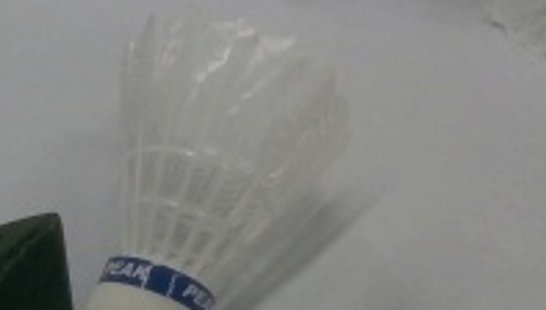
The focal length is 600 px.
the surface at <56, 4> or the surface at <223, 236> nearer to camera the surface at <223, 236>
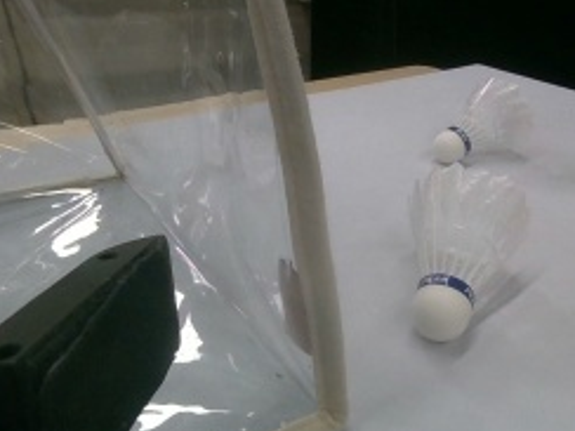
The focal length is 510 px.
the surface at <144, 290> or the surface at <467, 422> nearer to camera the surface at <144, 290>
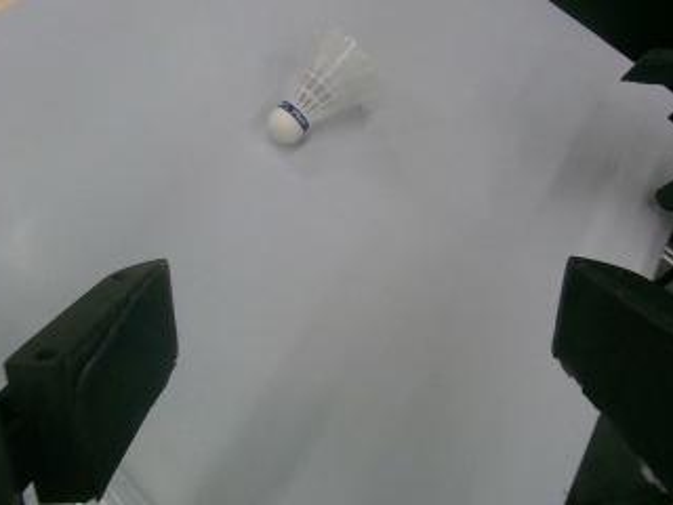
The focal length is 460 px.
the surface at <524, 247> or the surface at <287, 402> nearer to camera the surface at <287, 402>
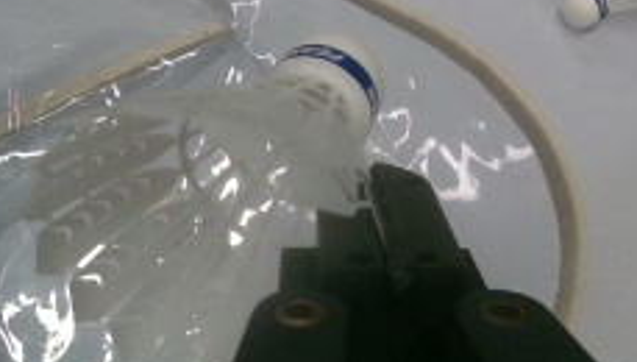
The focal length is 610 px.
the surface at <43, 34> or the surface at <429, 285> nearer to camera the surface at <429, 285>
